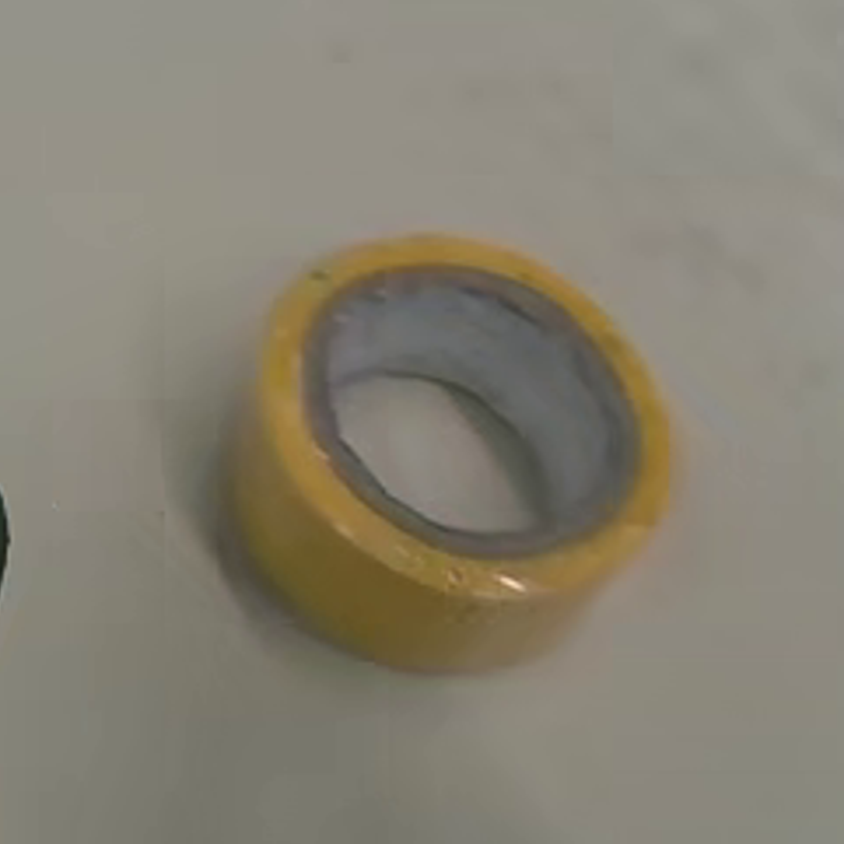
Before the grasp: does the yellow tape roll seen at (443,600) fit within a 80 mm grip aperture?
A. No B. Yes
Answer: B
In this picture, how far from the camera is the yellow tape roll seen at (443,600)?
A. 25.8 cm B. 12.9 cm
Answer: B
